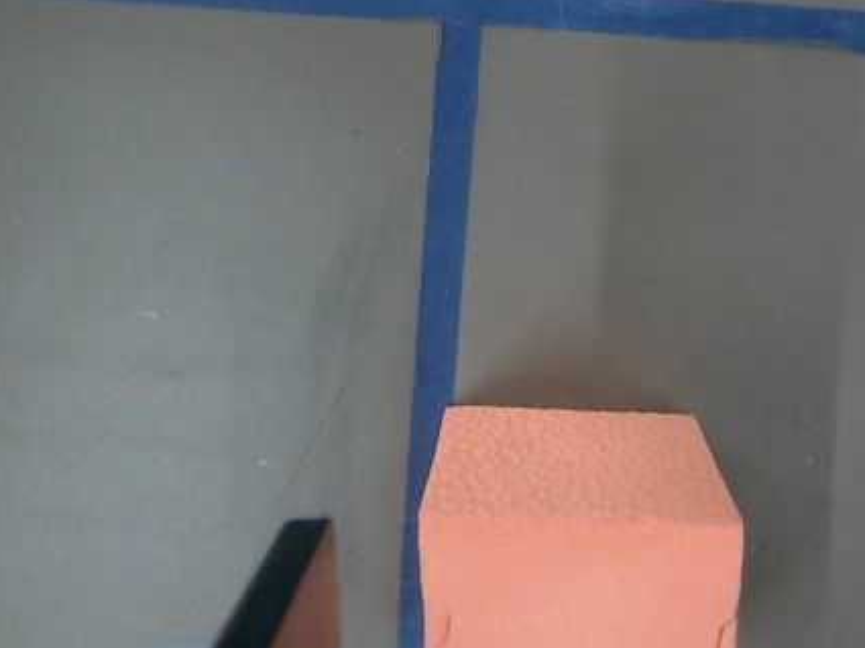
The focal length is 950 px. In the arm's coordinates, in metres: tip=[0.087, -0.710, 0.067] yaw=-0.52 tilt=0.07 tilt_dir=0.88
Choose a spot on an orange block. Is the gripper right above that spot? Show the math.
Orange block: pixel (581, 532)
Where the gripper would land: (611, 500)
Error right in the picture ≈ -0.006 m
Error up in the picture ≈ -0.003 m
Picture right, in the arm's axes = (cos(yaw), sin(yaw)) = (cos(-0.52), sin(-0.52)) = (0.868, -0.497)
Picture up, in the arm's axes = (-sin(yaw), cos(yaw)) = (0.497, 0.868)
Move = error right × picture right + error up × picture up = -0.006 × (0.868, -0.497) + (-0.003) × (0.497, 0.868) = (-0.007, 0.000) m
New position = tip + move = (0.087, -0.710) + (-0.007, 0.000) = (0.080, -0.710) m
Distance to move = √((-0.007)² + 0.000²) = 0.007 m
Lined up (within 0.02 m)? 0.007 < 0.02, so yes
